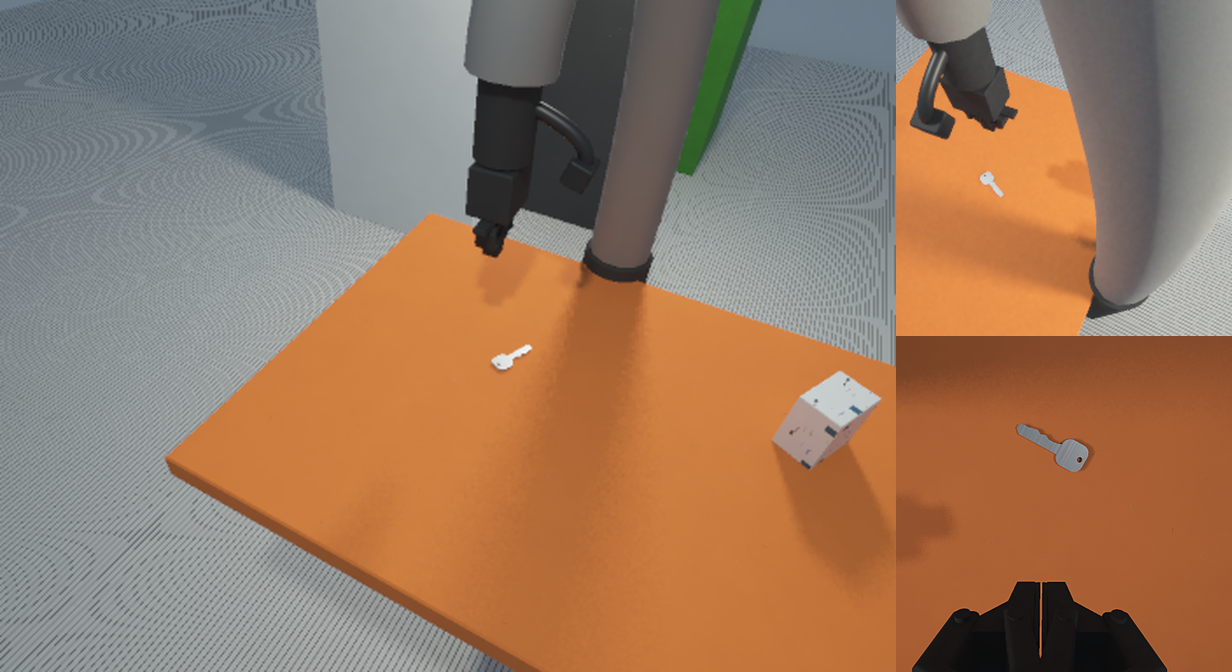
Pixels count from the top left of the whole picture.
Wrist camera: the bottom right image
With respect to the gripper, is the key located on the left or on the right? right
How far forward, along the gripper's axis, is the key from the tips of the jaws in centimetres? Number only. 12.3
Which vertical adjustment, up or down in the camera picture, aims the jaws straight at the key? up
